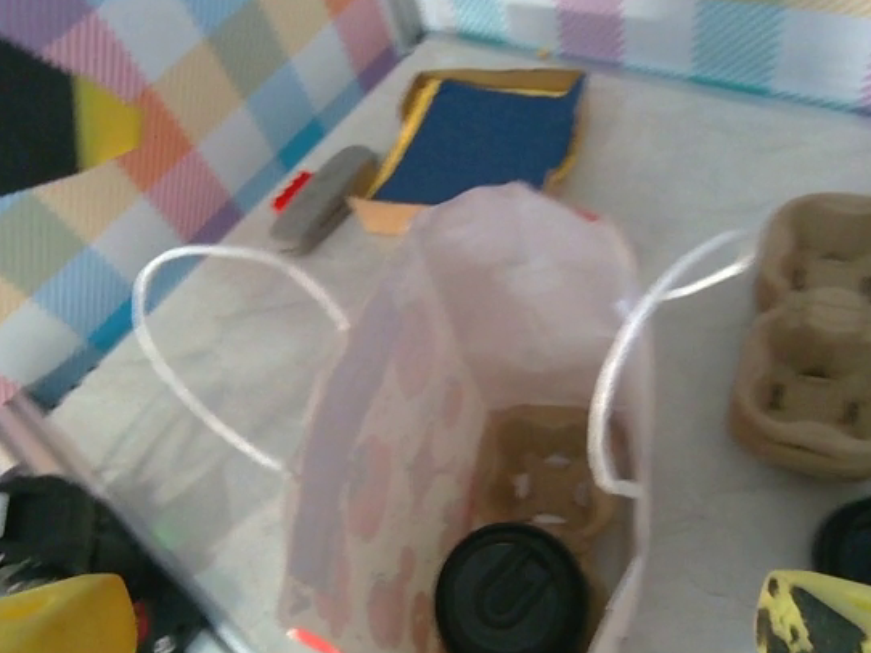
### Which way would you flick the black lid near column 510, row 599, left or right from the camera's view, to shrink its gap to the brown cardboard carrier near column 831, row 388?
Right.

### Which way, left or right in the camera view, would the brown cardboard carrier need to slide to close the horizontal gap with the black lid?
Left.

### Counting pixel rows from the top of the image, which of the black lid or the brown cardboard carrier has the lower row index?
The brown cardboard carrier.

